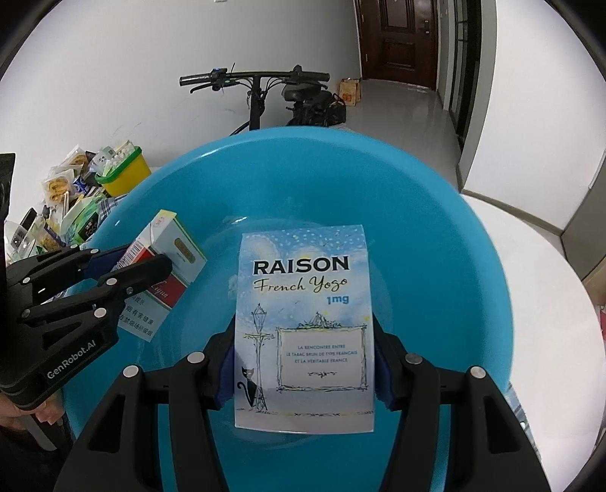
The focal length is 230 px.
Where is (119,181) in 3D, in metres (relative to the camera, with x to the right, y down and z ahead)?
(-0.345, -0.136, 0.324)

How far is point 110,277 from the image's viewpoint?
10.0 cm

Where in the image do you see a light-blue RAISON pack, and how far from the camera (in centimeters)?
[303,299], 9.1 centimeters

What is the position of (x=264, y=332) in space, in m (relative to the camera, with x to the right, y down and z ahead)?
(-0.015, 0.031, 0.088)

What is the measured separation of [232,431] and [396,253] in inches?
7.92

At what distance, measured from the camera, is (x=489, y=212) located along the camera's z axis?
0.24 m

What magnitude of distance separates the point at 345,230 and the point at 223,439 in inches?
7.37

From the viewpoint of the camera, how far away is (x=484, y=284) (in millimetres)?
97

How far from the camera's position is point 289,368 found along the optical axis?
0.266ft

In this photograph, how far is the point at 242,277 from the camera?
0.324ft

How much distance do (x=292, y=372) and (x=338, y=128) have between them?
2160 millimetres

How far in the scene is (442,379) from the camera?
6.4cm

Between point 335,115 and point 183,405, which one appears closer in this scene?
point 183,405

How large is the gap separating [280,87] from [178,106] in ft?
2.79

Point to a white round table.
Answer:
(549,273)

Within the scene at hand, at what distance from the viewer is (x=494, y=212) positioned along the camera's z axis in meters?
0.24

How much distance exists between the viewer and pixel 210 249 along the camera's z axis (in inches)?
10.11

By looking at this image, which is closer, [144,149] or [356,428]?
[356,428]
